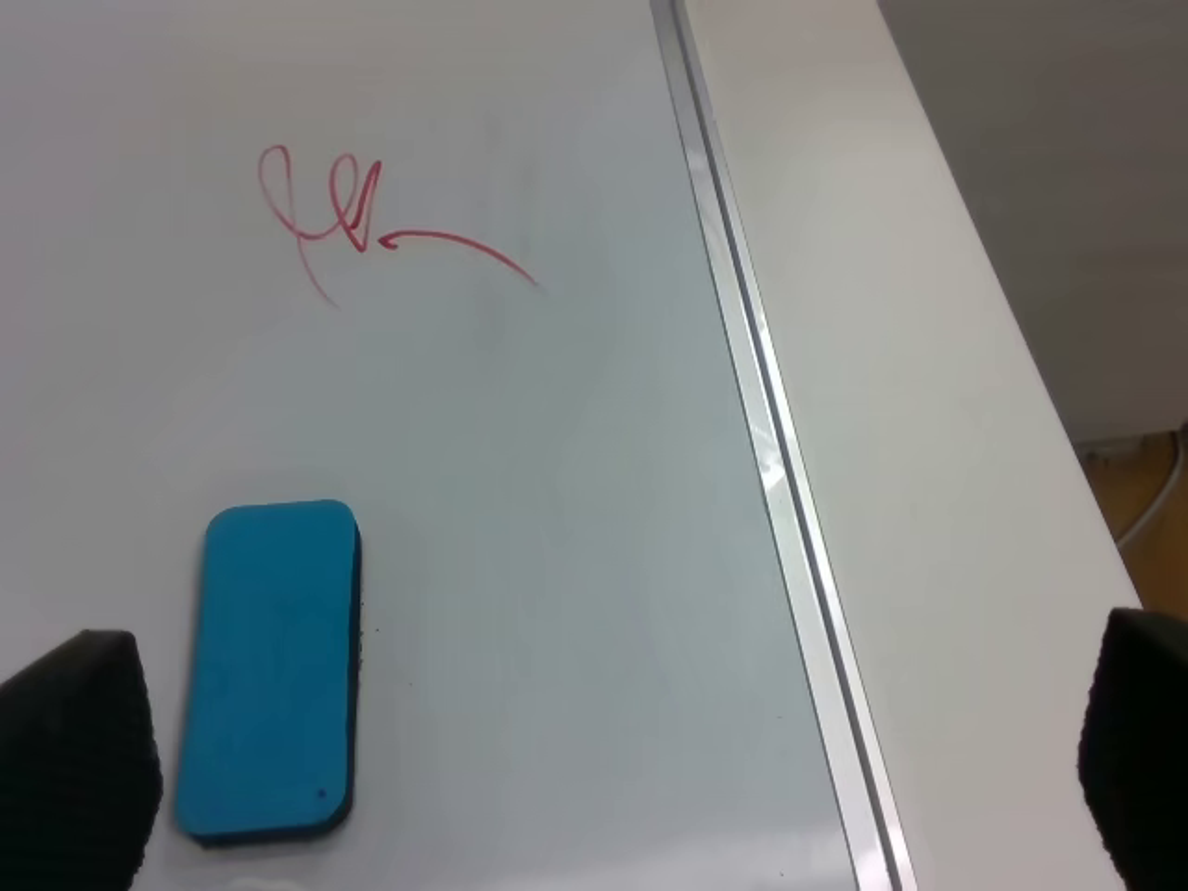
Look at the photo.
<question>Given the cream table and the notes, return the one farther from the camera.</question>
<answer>notes</answer>
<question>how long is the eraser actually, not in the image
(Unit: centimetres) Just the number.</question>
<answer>12.6</answer>
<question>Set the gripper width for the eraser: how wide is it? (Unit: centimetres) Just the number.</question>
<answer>5.6</answer>
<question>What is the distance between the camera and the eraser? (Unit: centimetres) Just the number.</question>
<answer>38.8</answer>
